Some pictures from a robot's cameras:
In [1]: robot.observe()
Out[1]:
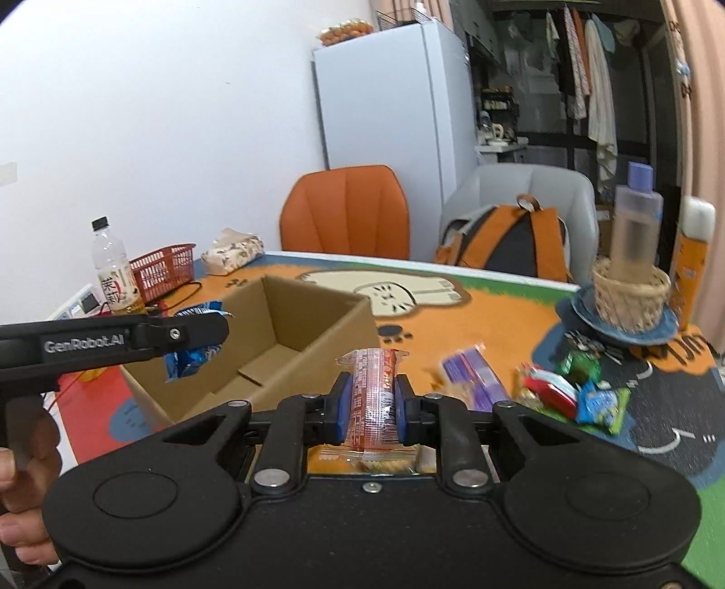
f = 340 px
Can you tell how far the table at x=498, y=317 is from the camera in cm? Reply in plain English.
The camera is separated from the table at x=498, y=317 by 44.9 cm.
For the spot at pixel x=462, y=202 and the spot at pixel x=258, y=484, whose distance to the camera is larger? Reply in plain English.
When the spot at pixel x=462, y=202 and the spot at pixel x=258, y=484 are compared by camera distance, the farther is the spot at pixel x=462, y=202.
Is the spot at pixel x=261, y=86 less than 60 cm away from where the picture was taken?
no
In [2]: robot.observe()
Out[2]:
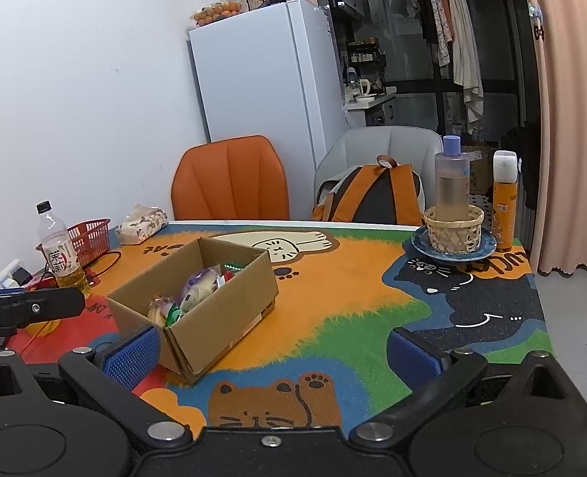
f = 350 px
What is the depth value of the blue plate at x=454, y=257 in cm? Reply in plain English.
The blue plate at x=454, y=257 sits 56.5 cm from the camera.
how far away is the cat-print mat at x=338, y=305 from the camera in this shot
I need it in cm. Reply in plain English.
The depth of the cat-print mat at x=338, y=305 is 54.8 cm.
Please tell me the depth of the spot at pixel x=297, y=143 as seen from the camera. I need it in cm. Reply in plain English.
The z-distance from the camera to the spot at pixel x=297, y=143 is 143.8 cm.
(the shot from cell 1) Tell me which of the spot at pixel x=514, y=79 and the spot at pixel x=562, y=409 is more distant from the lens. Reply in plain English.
Of the spot at pixel x=514, y=79 and the spot at pixel x=562, y=409, the one farther from the camera is the spot at pixel x=514, y=79.
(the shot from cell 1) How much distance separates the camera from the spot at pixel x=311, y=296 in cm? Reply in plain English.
In camera coordinates, the spot at pixel x=311, y=296 has a depth of 35.7 cm.
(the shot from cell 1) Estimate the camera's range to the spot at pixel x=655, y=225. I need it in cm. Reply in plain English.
Relative to the camera, the spot at pixel x=655, y=225 sits at a depth of 28.2 cm.
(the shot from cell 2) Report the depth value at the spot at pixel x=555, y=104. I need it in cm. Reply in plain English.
The spot at pixel x=555, y=104 is at a depth of 126.1 cm.
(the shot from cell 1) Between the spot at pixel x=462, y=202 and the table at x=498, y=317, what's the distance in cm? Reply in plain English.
As the crow flies, the spot at pixel x=462, y=202 to the table at x=498, y=317 is 59.7 cm.
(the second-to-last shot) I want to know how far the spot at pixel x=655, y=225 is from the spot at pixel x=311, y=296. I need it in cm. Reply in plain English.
The 3D distance between the spot at pixel x=655, y=225 and the spot at pixel x=311, y=296 comes to 41.0 cm.
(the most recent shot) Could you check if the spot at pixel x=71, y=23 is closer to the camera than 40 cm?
no
